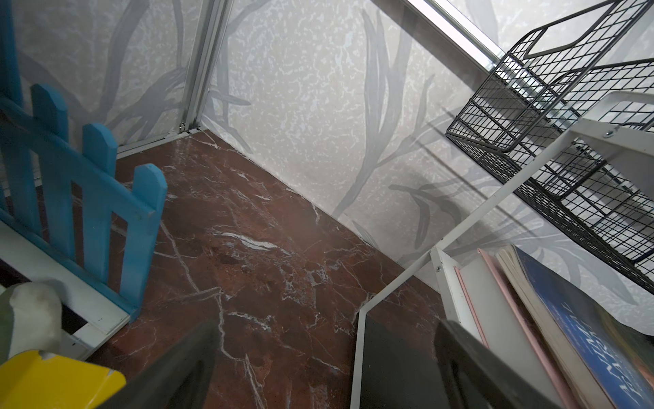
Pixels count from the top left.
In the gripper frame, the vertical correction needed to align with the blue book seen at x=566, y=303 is 85 millimeters down.
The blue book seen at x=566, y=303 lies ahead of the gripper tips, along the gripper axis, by 87 millimeters.
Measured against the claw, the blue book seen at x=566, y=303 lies right.
